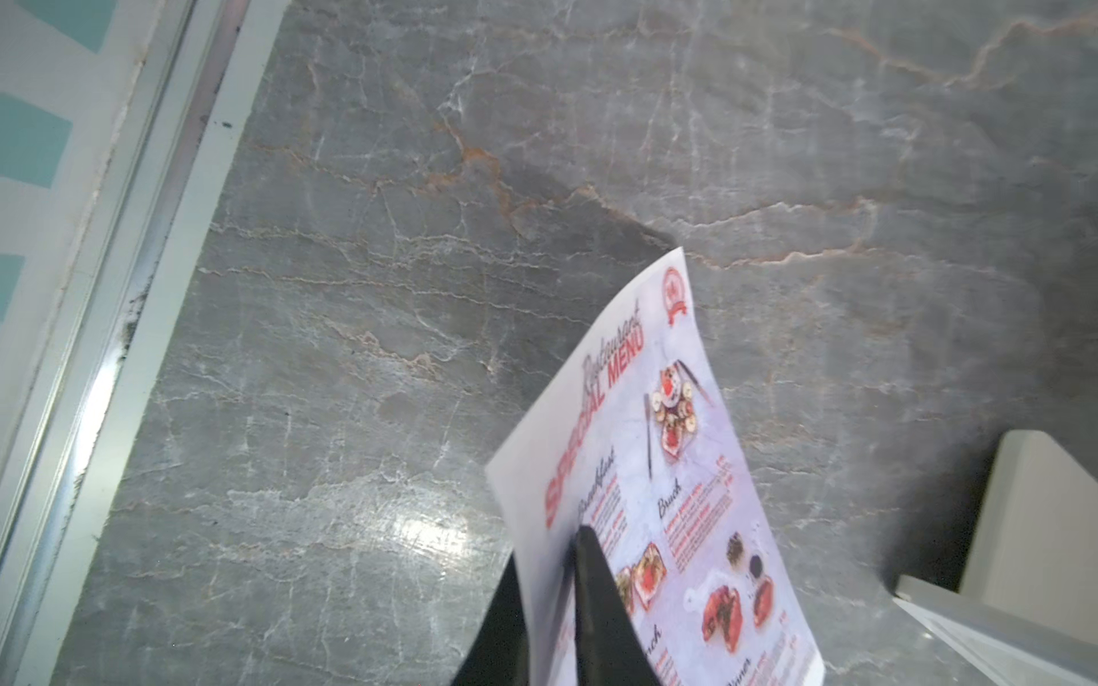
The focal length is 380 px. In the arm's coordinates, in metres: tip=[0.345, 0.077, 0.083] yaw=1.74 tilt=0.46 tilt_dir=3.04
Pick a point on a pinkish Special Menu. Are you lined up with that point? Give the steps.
Pinkish Special Menu: pixel (619, 455)
Spot straight below the gripper: (554, 549)
Error right in the image ~ 0.027 m
Error up in the image ~ 0.011 m
Image right, in the arm's axes = (cos(yaw), sin(yaw)) = (cos(1.74), sin(1.74)) = (-0.168, 0.986)
Image up, in the arm's axes = (-sin(yaw), cos(yaw)) = (-0.986, -0.168)
Move = error right * image right + error up * image up = 0.027 * (-0.168, 0.986) + 0.011 * (-0.986, -0.168) = (-0.015, 0.025) m
Target = tip + move = (0.345, 0.077) + (-0.015, 0.025) = (0.330, 0.102) m
Length of the move = sqrt((-0.015)**2 + 0.025**2) = 0.029 m
Lined up (within 0.02 m)? 0.029 >= 0.02, so no
